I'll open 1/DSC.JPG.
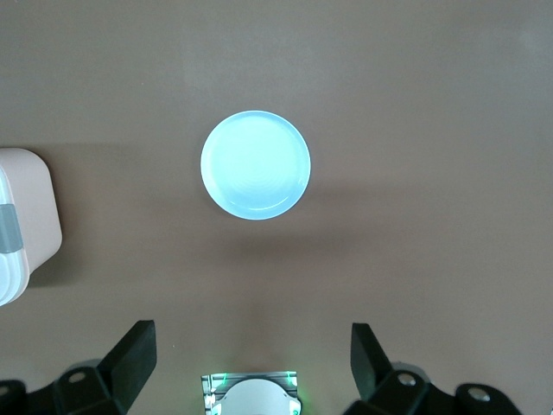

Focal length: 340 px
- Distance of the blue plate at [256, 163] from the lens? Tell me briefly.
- Approximately 57.7cm.
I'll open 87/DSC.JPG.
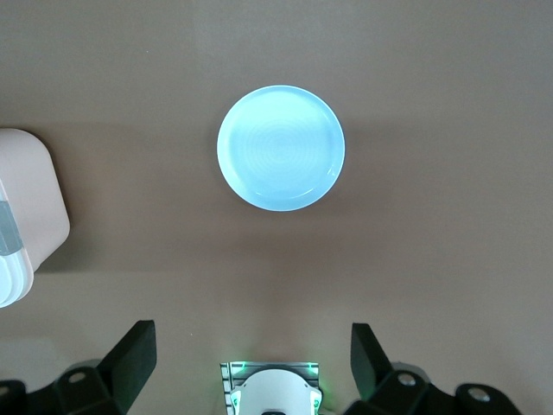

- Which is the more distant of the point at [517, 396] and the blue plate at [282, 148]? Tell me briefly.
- The point at [517, 396] is the more distant one.
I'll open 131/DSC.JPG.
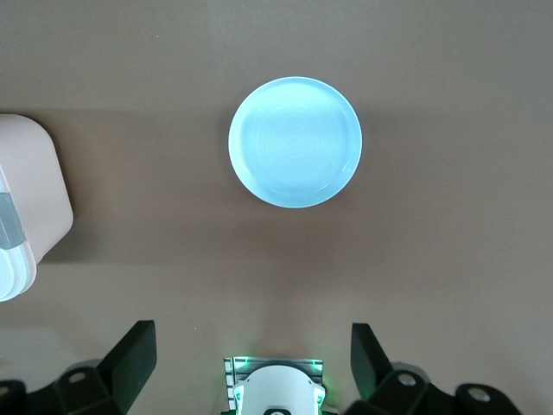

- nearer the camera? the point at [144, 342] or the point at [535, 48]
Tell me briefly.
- The point at [144, 342], it seems.
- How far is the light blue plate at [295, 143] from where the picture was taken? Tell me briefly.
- Roughly 47.6cm from the viewpoint.
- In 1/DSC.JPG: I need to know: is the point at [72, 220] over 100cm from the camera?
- No
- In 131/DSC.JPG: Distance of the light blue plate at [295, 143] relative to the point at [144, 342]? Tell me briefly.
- Close to 37.8cm.
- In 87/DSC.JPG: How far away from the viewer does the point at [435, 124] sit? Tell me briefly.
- The depth is 48.0cm.
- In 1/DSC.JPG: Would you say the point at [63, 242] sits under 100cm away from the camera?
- Yes
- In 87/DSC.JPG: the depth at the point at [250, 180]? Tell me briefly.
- Roughly 51.5cm.
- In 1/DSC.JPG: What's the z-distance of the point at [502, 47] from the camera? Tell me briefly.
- About 54.3cm.
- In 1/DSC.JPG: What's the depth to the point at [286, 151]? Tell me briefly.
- I'd say 57.2cm.
